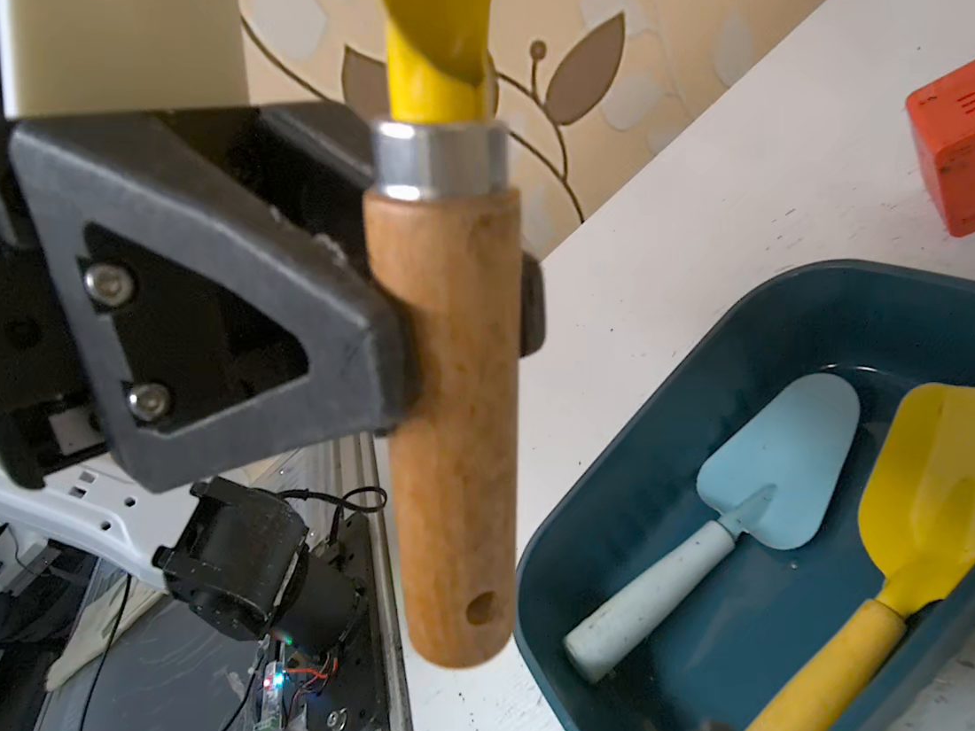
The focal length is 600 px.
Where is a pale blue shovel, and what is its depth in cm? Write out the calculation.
Pixel: (771, 473)
Opposite edges: (576, 667), (859, 406)
Span in the image = √((859 − 576)² + (667 − 406)²) = 385 px
True span ≈ 18.5 cm
Distance from the camera = focal length × true span / span in the image = 600 × 18.5 / 385 = 28.8 cm
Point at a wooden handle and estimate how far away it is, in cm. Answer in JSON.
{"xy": [440, 248], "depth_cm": 7.9}
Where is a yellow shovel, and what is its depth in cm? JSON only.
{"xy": [972, 447], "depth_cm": 23.5}
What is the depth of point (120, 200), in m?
0.092
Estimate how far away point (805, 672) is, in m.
0.225
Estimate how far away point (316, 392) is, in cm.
9.0
